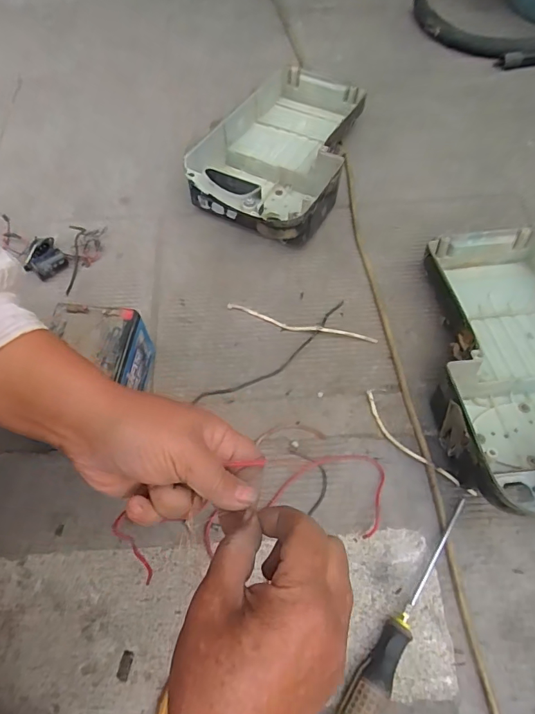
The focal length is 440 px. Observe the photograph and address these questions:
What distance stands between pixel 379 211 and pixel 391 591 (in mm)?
566

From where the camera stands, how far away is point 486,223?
73.9 cm

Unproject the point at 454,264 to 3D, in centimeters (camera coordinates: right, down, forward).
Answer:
(28.7, -14.2, 67.5)

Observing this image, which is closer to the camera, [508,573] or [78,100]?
[508,573]

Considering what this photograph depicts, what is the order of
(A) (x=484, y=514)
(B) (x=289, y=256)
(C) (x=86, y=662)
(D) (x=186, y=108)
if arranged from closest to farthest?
1. (C) (x=86, y=662)
2. (A) (x=484, y=514)
3. (B) (x=289, y=256)
4. (D) (x=186, y=108)

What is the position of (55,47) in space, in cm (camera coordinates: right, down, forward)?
(-46.3, -67.6, 95.9)

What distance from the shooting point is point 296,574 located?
0.211m

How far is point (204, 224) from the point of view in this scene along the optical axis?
732 mm

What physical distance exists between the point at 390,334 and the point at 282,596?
47.1 cm

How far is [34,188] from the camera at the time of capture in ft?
2.492

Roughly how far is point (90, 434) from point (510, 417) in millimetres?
498

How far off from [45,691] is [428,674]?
37.4 cm

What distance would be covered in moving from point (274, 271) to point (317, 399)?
21.8 cm

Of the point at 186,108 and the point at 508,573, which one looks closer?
the point at 508,573

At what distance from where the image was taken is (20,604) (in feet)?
1.511

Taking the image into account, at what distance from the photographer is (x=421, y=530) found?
494 millimetres

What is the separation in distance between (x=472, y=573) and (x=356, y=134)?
75.2 centimetres

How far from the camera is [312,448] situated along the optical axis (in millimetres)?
543

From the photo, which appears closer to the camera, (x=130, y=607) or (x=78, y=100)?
(x=130, y=607)

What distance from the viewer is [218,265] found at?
2.249 feet

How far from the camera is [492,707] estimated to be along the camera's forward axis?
414 millimetres

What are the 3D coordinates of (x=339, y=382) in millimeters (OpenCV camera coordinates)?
(96, 34, 583)

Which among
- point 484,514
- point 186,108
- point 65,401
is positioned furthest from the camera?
point 186,108
